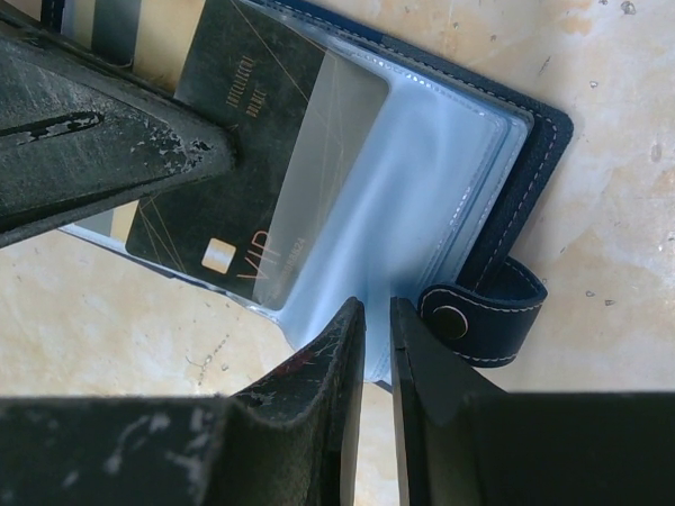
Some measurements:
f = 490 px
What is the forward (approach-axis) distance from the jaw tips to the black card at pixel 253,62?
Roughly 4 centimetres.
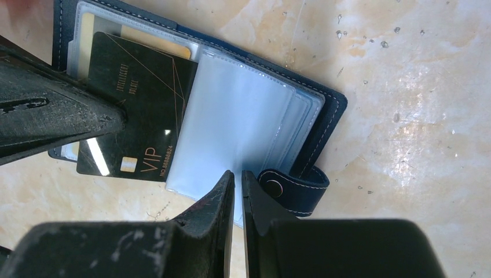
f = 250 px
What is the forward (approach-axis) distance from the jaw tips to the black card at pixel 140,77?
Roughly 3 centimetres.
